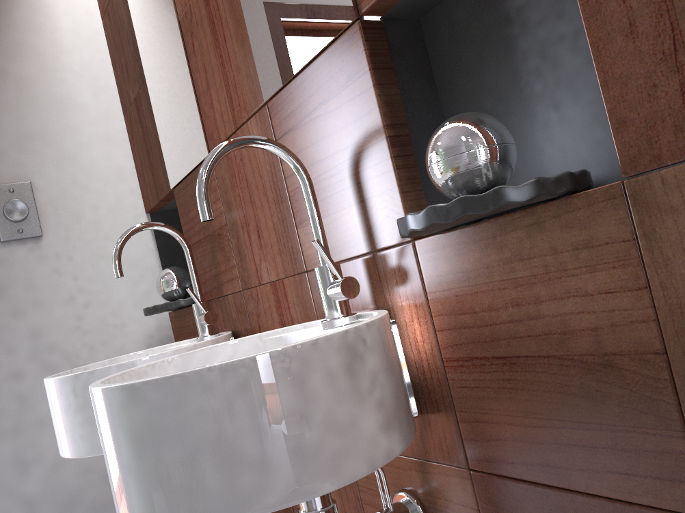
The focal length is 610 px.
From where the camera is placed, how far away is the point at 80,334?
176cm

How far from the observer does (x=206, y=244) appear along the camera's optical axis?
1.51 m

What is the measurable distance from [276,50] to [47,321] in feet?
3.71

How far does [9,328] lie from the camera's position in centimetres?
167

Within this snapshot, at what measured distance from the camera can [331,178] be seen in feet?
3.19

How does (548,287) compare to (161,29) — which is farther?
(161,29)

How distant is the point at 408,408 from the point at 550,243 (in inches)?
11.6

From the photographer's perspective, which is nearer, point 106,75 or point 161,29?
point 161,29

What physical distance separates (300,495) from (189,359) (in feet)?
1.37

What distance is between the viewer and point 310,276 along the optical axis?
42.8 inches

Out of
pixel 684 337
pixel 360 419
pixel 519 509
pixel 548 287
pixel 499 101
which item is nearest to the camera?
pixel 684 337

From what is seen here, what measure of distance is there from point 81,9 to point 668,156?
1.90 metres

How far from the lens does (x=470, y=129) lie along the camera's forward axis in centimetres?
65

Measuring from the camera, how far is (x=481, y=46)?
819 millimetres

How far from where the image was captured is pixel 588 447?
646 millimetres

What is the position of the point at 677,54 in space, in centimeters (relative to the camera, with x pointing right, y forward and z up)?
(28, 50, 17)

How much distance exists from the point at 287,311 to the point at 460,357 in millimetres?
479

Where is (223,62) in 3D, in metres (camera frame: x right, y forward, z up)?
(-0.24, 1.23, 0.39)

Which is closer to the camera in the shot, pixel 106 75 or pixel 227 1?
pixel 227 1

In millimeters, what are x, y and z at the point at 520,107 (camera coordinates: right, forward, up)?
(229, 783, 192)

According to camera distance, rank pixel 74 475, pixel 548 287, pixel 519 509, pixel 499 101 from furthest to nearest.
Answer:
pixel 74 475 → pixel 499 101 → pixel 519 509 → pixel 548 287

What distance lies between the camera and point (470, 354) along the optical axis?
2.53 feet

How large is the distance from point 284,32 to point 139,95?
35.0 inches
